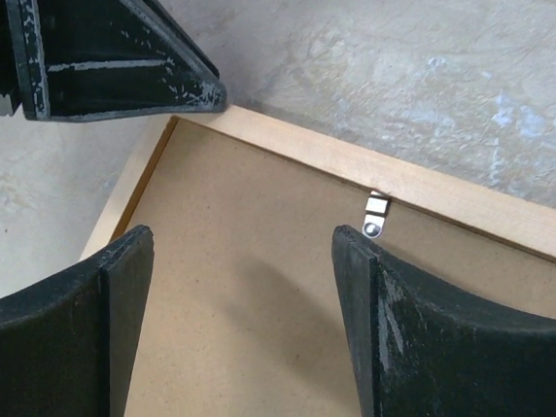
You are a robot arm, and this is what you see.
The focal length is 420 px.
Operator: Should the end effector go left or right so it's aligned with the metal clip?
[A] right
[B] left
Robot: A
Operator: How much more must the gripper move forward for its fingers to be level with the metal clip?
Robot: 2.0 centimeters
